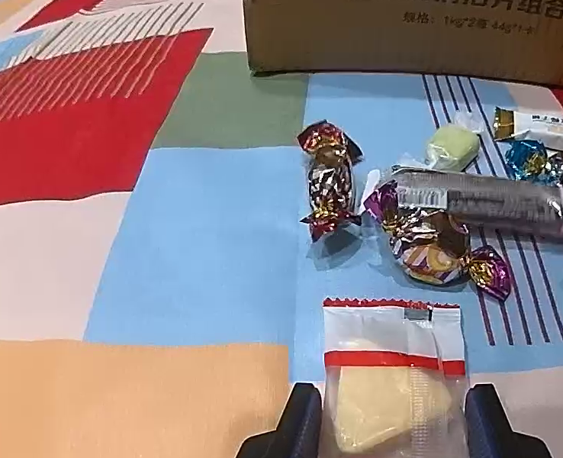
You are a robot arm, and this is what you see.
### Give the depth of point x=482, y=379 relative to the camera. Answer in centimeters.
12 centimeters

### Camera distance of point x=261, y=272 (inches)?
6 inches

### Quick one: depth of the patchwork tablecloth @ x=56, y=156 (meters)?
0.23 meters

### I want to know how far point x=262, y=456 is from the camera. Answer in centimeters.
9 centimeters

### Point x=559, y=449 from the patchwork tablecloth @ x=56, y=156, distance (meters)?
0.25 meters

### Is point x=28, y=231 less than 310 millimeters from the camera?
yes

